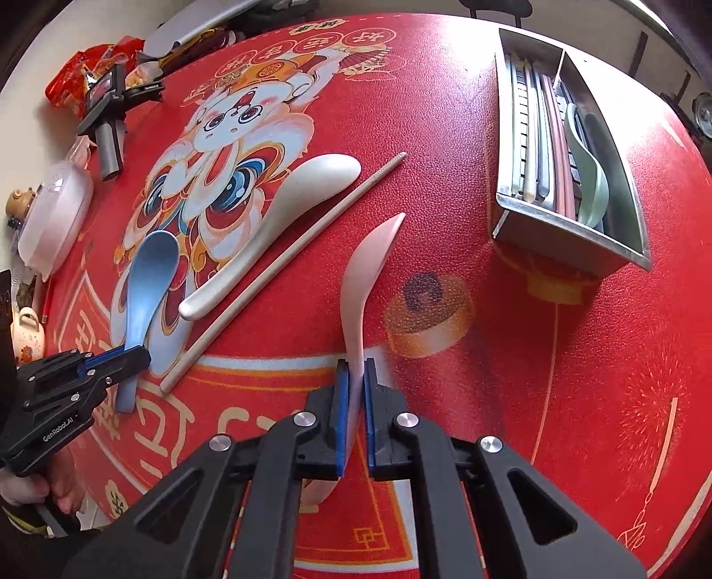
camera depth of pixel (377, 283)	144 millimetres
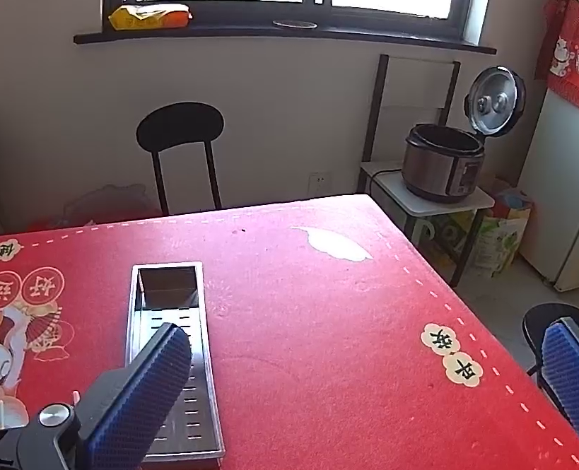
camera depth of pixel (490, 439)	416 millimetres
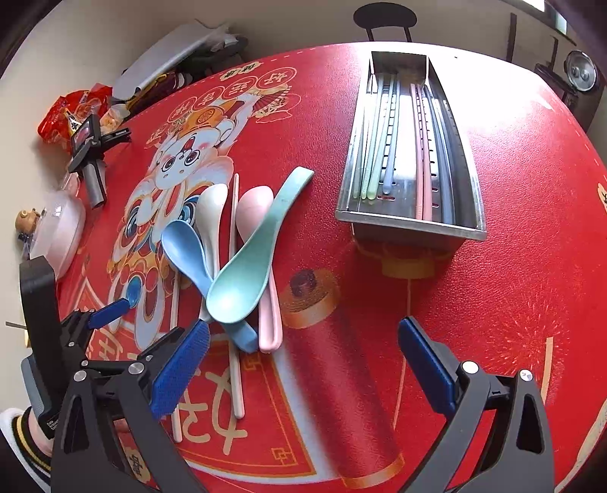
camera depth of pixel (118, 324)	214 millimetres
